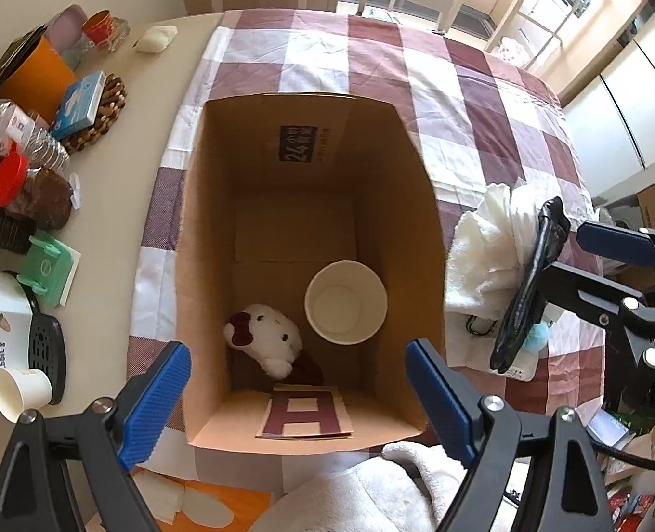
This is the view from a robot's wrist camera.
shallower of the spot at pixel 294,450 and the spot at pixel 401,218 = spot at pixel 294,450
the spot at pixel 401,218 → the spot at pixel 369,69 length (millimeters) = 313
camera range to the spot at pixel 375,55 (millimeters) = 393
